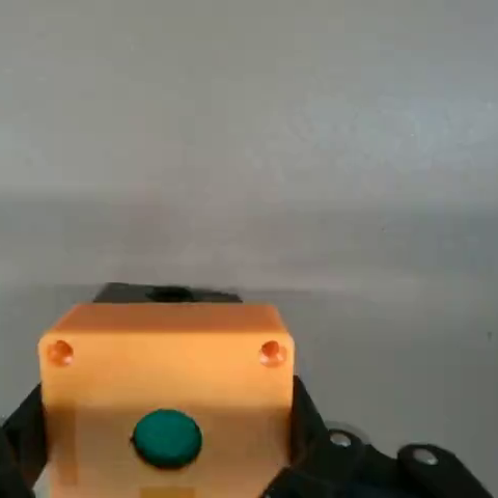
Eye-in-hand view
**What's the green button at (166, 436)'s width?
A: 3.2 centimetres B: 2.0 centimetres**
B: 2.0 centimetres

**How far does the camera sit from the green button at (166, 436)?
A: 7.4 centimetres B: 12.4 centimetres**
B: 12.4 centimetres

